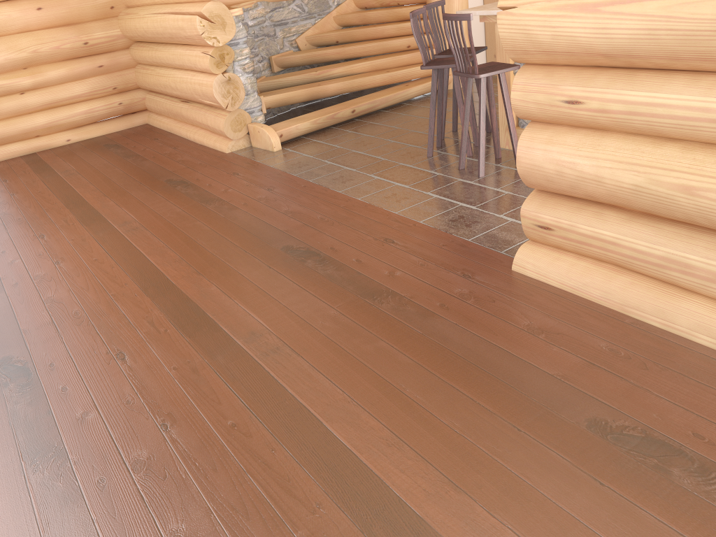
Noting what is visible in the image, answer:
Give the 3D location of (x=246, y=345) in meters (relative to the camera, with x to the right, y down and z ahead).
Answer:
(-0.62, 0.43, 3.45)

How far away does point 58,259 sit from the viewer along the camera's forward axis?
5.01 m

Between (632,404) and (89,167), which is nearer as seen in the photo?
(632,404)

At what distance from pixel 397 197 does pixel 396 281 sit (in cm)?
147

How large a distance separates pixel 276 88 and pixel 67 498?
648cm

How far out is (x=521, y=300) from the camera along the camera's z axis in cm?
345

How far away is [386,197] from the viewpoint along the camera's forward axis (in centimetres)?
520

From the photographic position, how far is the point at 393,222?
15.5 feet

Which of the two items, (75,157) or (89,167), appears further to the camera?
(75,157)

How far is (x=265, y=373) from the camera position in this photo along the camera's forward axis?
125 inches

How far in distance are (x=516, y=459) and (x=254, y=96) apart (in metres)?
5.89

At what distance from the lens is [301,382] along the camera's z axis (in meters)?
3.06

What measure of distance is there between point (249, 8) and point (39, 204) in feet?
12.1

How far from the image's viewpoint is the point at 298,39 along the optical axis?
8693 mm

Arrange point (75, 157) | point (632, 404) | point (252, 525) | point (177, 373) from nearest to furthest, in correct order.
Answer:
point (252, 525) < point (632, 404) < point (177, 373) < point (75, 157)

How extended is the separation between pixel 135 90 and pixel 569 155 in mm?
7980

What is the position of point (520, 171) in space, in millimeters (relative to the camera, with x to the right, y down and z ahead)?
(924, -551, 3525)

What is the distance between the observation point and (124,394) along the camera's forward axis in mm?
3191

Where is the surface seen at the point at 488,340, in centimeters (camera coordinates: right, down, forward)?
(66, 37, 315)

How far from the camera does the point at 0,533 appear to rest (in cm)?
246

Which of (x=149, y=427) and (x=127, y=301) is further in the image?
(x=127, y=301)

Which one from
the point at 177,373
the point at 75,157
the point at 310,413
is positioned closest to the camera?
the point at 310,413

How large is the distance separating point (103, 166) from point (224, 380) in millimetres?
5305
